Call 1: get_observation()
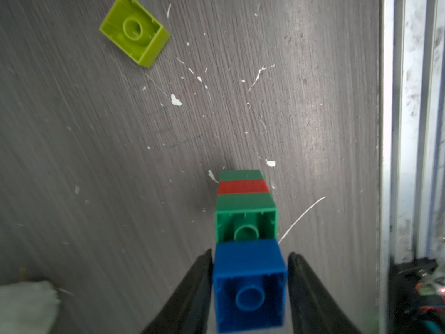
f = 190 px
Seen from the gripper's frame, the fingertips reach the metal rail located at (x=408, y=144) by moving 6.8 inches right, 0.5 inches up and 4.8 inches forward.
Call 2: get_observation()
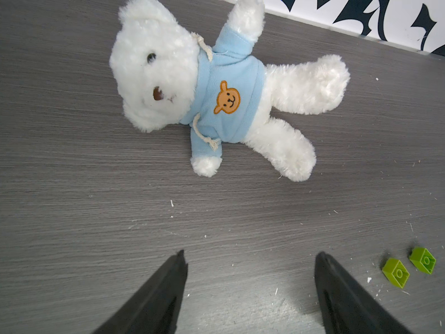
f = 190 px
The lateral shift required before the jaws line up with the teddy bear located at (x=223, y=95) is 1.2 inches left.
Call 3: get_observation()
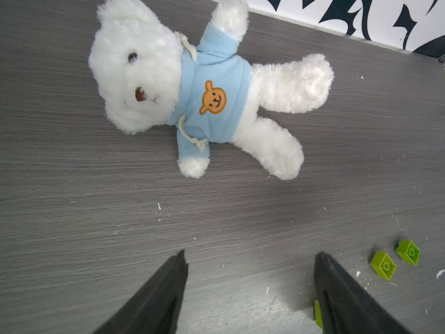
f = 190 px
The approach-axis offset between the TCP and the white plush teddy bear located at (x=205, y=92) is 7.2 inches.
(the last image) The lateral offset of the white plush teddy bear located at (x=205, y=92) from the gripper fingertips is 2.0 inches left.
